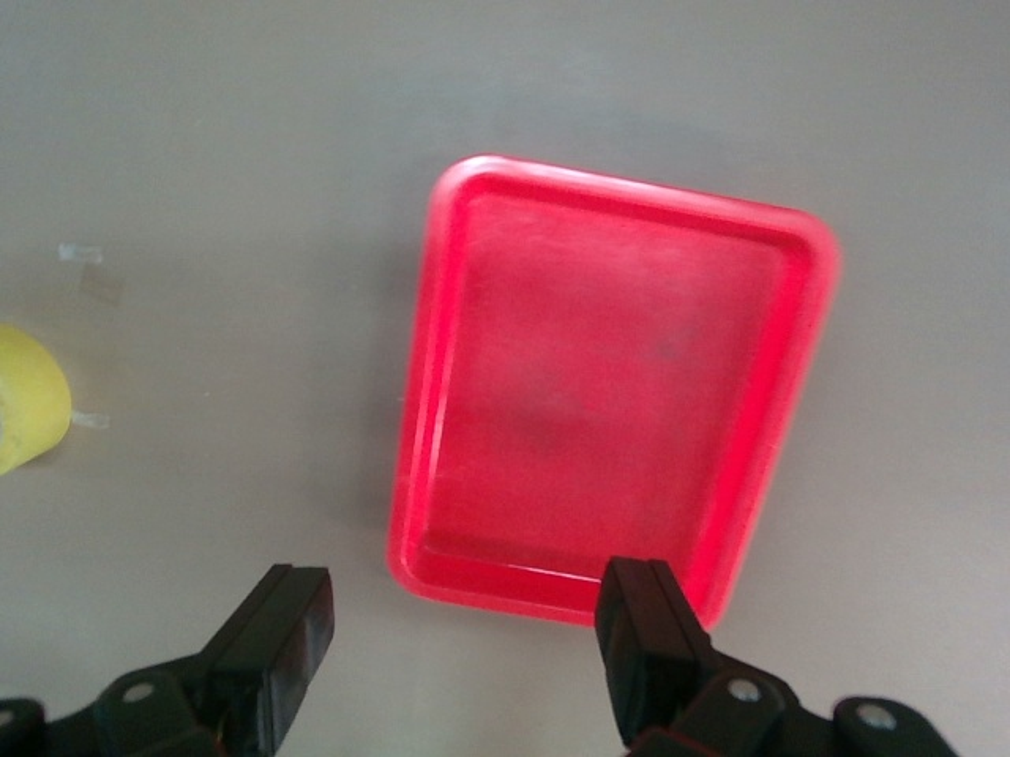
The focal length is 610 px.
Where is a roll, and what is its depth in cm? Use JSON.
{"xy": [29, 395], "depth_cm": 44.1}
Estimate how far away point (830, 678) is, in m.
0.518
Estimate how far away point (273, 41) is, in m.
0.392
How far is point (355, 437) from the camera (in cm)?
47.3
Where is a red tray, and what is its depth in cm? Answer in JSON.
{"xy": [614, 379], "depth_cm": 44.6}
